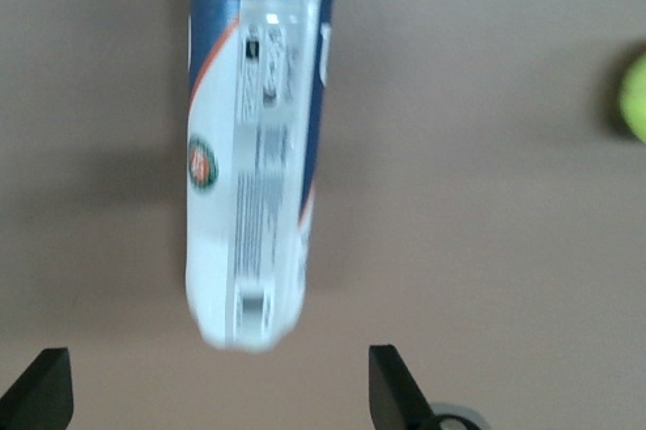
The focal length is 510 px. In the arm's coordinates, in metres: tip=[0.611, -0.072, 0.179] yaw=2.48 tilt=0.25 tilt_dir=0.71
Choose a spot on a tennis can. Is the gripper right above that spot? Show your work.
Tennis can: at (254, 162)
Where the gripper would land: (241, 212)
Gap right in the image ≈ 0.007 m
Gap up in the image ≈ 0.028 m
Image right, in the arm's axes = (cos(yaw), sin(yaw)) = (cos(2.48), sin(2.48)) = (-0.789, 0.614)
Image up, in the arm's axes = (-sin(yaw), cos(yaw)) = (-0.614, -0.789)
Move = gap right × image right + gap up × image up = 0.007 × (-0.789, 0.614) + 0.028 × (-0.614, -0.789) = (-0.023, -0.018) m
Target = tip + move = (0.611, -0.072) + (-0.023, -0.018) = (0.588, -0.090) m
Length of the move = √((-0.023)² + (-0.018)²) = 0.029 m
Lined up (within 0.02 m)? 0.029 ≥ 0.02, so no
